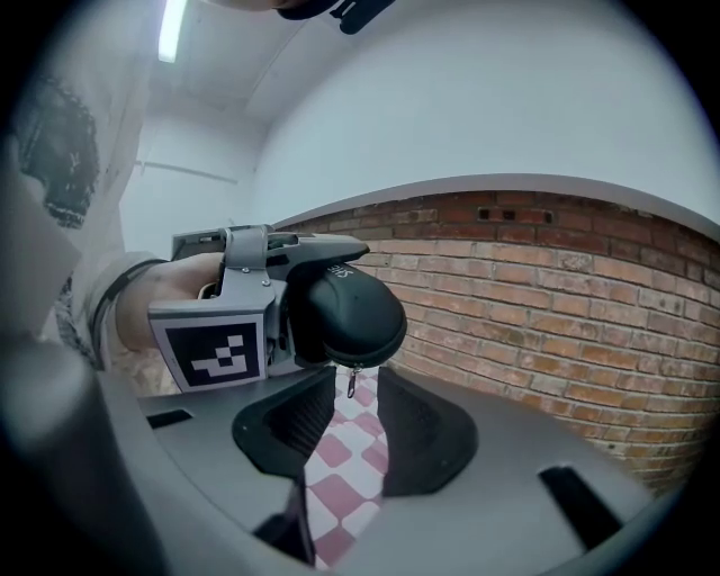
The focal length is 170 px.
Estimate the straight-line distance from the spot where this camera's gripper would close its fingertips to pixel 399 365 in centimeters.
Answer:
59.6

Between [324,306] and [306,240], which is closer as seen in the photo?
[324,306]

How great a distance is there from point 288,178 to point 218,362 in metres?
1.389

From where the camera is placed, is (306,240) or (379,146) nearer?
(306,240)

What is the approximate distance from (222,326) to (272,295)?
0.031 m

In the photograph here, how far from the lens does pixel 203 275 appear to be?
0.088 metres

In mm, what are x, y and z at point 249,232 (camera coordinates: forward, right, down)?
(102, -75, -37)

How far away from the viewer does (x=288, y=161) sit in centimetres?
112.8

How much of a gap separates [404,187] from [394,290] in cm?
37.3

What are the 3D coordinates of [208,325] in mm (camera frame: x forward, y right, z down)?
(60, -67, 17)

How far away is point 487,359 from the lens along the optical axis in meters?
0.421

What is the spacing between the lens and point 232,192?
1804 millimetres

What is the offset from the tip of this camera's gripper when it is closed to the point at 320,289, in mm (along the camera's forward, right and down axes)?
(20, -22, -51)

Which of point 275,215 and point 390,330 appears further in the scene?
point 275,215

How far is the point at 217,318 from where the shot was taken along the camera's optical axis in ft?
0.204

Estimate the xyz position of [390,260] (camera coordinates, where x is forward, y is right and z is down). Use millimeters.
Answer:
(671, 128, -105)

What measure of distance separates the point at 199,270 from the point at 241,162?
2845 millimetres

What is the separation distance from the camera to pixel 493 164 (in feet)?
1.005

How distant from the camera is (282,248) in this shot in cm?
13.2

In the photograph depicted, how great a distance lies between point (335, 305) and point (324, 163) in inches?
37.23

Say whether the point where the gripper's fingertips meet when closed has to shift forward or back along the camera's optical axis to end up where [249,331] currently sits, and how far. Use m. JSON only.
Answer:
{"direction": "back", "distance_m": 0.034}

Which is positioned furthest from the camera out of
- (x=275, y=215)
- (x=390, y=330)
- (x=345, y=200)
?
(x=275, y=215)

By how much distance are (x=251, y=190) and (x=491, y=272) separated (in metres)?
2.765

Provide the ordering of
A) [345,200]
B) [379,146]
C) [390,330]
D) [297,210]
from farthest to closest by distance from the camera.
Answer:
[297,210] → [345,200] → [379,146] → [390,330]

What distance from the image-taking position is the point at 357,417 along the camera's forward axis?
0.394 meters

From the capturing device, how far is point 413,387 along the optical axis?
2.80 inches

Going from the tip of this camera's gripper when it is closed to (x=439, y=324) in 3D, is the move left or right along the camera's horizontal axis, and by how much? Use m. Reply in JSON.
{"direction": "right", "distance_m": 0.275}
